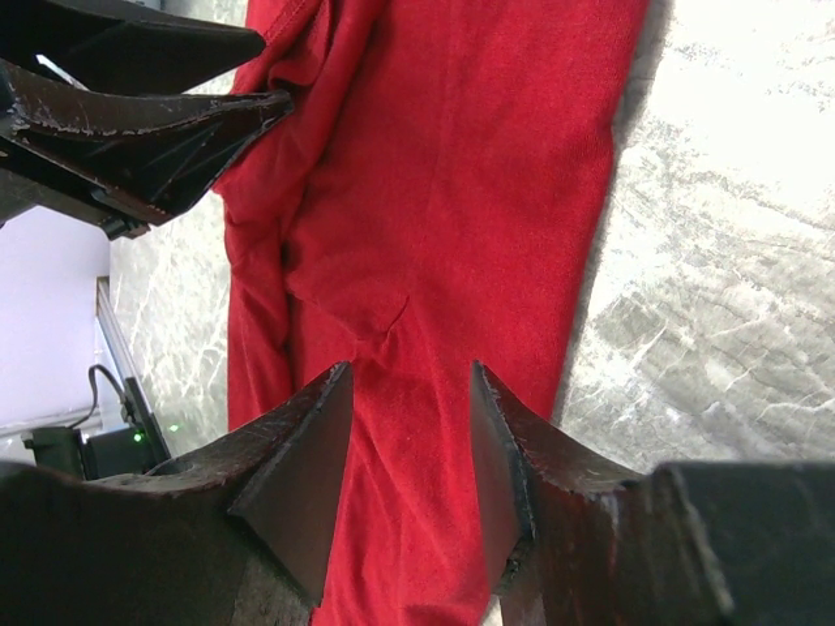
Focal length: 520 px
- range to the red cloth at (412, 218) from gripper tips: 90 mm
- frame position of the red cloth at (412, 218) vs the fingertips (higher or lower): higher
